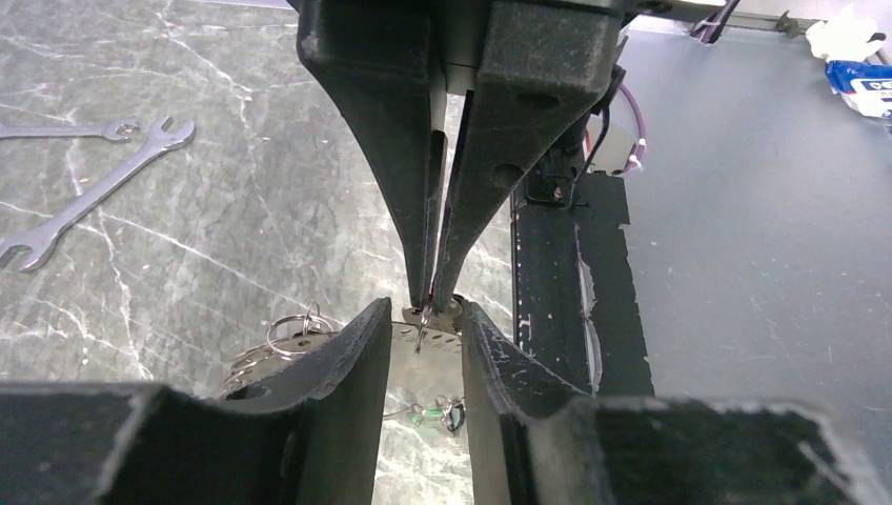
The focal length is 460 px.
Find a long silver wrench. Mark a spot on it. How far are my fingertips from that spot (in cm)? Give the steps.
Where the fingertips would meet: at (426, 308), depth ~ 14.9 cm
Long silver wrench: at (38, 239), depth ~ 42.3 cm
Ahead = object depth - fingertip depth = 42.3 - 14.9 = 27.4 cm
Right of the fingertips ~ -37.7 cm
Down from the fingertips ~ -3.3 cm
Straight-line distance = sqrt(ahead**2 + right**2 + down**2) = sqrt(27.4**2 + (-37.7)**2 + (-3.3)**2) = 46.7 cm
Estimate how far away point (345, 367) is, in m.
0.089
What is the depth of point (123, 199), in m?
0.461
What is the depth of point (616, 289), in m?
0.438
